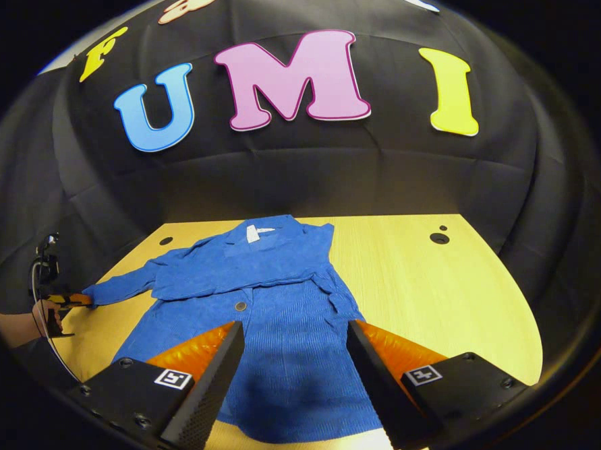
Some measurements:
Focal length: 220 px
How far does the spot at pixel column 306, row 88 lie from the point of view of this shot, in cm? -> Around 42 centimetres.
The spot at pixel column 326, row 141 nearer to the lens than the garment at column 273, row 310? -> no
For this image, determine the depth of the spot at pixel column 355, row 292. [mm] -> Approximately 370 millimetres.
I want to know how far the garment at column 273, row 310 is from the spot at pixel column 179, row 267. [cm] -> Roughly 31 centimetres in a straight line.
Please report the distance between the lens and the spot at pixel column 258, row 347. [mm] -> Approximately 264 millimetres.
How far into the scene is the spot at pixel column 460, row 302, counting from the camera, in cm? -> About 29 centimetres.
